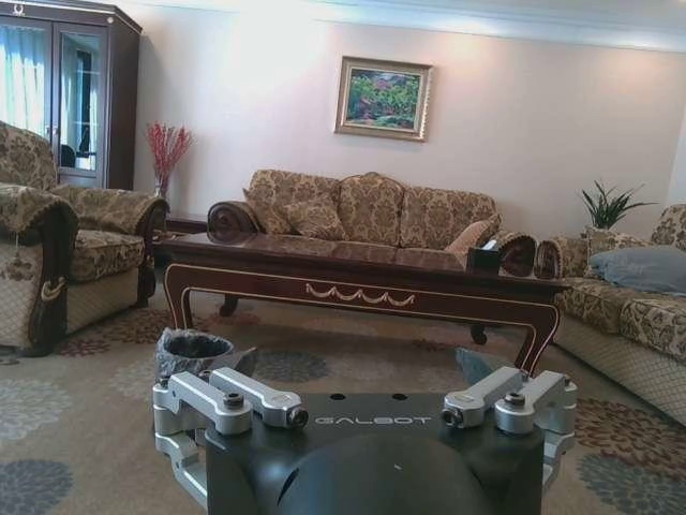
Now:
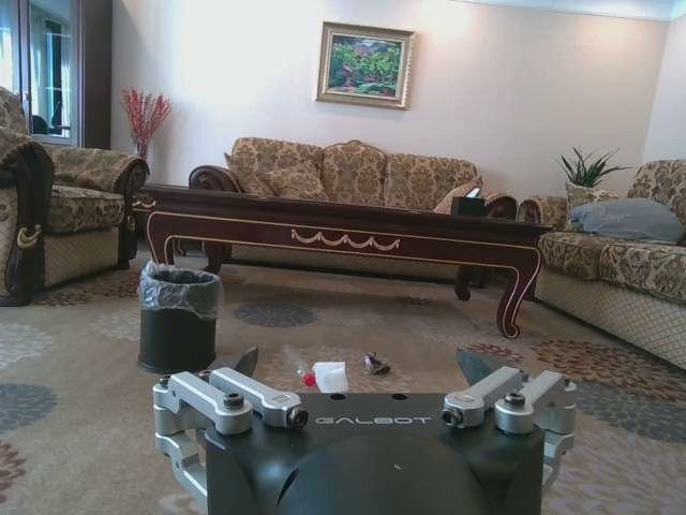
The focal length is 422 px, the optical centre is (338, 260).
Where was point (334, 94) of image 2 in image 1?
[353, 127]
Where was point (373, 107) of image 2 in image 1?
[391, 140]
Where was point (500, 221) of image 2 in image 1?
[515, 279]
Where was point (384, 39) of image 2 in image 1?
[402, 72]
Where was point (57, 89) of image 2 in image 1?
[85, 121]
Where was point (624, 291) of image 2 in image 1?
[647, 350]
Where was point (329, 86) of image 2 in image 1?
[347, 118]
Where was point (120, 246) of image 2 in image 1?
[139, 285]
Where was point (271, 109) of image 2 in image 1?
[290, 141]
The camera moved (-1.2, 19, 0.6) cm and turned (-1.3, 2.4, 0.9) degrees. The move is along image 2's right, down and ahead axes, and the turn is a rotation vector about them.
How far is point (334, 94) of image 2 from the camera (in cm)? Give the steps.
Match in image 1: (353, 127)
Lens distortion: small
Corrected for the turn = (353, 127) rotated by (1.3, -2.4, -0.9) degrees = (333, 116)
Disparity in y = 116 − 94 = 22 px
Pixels from centre = 116 − 260 = -144 px
Depth = (focal length × move down − pixels from centre × move ahead) / disparity = (422 × 19 − (-144) × 0.6) / 22 = (8018 − (-86.4)) / 22 = 8104.4 / 22 = 368.4 cm
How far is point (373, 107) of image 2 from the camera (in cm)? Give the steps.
Match in image 1: (391, 140)
Lens distortion: small
Corrected for the turn = (391, 140) rotated by (1.3, -2.4, -0.9) degrees = (371, 129)
Disparity in y = 129 − 107 = 22 px
Pixels from centre = 129 − 260 = -131 px
Depth = (focal length × move down − pixels from centre × move ahead) / disparity = (422 × 19 − (-131) × 0.6) / 22 = (8018 − (-78.6)) / 22 = 8096.6 / 22 = 368.0 cm
